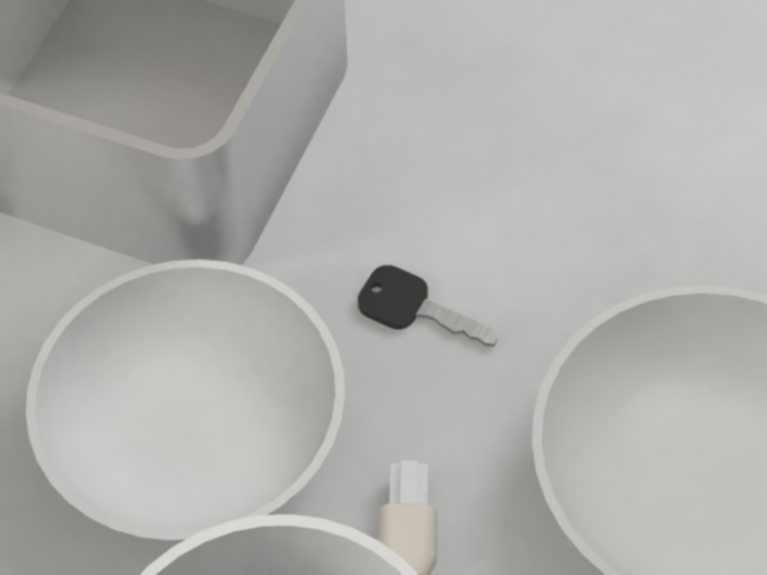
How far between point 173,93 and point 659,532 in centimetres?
23.9

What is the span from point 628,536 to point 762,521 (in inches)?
1.67

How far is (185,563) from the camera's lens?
41.7 cm

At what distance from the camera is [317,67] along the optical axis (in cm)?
58.4

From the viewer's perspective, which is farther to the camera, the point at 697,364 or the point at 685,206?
the point at 685,206

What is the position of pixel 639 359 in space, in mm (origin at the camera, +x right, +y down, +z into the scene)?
(83, 23, 542)

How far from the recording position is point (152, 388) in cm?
54.6

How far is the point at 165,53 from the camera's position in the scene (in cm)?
62.3

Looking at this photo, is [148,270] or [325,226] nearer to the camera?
[148,270]

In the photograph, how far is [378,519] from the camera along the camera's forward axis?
0.524 meters

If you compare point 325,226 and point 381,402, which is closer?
point 381,402

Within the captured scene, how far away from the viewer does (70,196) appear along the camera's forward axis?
0.560 metres

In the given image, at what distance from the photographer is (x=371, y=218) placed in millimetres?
586

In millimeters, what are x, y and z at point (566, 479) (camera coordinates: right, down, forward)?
(56, 59, 515)

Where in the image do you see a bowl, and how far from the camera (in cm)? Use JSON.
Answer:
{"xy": [185, 399], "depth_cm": 54.3}

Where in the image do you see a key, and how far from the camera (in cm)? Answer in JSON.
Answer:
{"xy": [413, 304], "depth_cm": 56.3}

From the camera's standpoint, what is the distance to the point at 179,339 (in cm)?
55.4

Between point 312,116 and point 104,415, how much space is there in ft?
0.437
